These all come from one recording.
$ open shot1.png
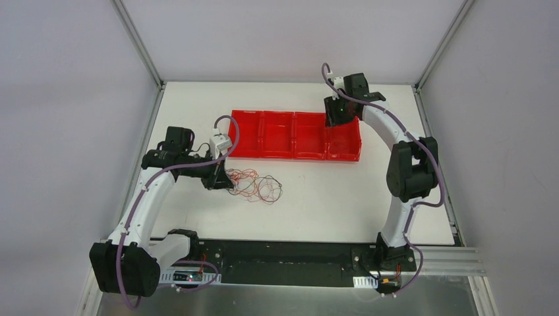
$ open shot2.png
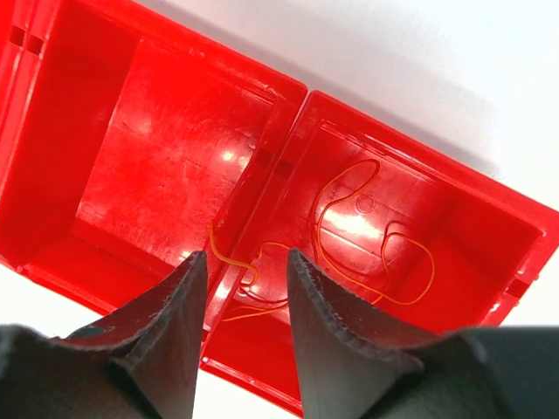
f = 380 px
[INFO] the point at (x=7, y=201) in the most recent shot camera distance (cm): 18
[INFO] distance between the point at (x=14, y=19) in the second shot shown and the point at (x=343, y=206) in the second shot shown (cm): 19
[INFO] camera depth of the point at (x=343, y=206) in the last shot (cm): 24
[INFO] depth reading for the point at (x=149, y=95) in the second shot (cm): 23
